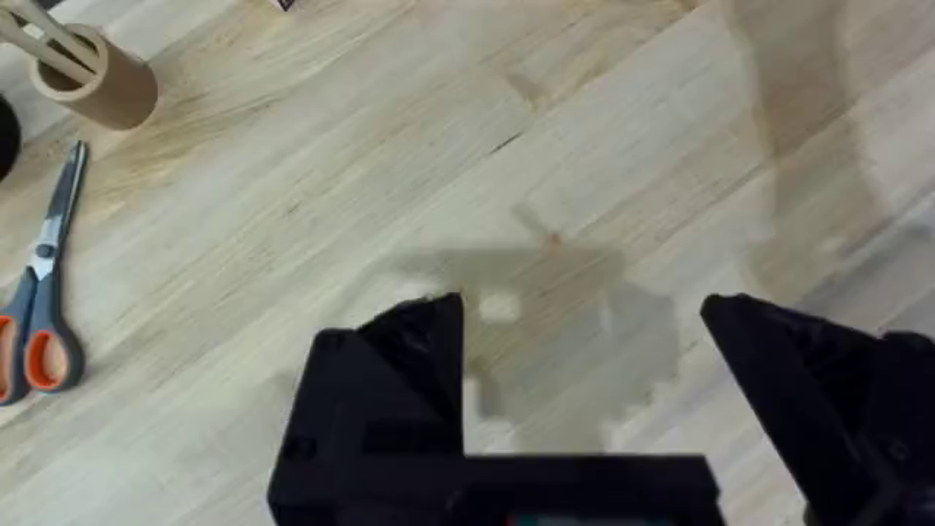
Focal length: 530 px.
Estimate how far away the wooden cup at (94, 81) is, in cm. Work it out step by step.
Actual size: about 5.4 cm
Edges: (75, 111), (117, 49)
Apparent size = sqrt((117 - 75)^2 + (111 - 49)^2) = 75 px
Depth = focal length * actual size / apparent size = 530 * 5.4 / 75 = 38.2 cm
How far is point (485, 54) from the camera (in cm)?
42.9
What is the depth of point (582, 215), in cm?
41.4
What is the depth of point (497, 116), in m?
0.424
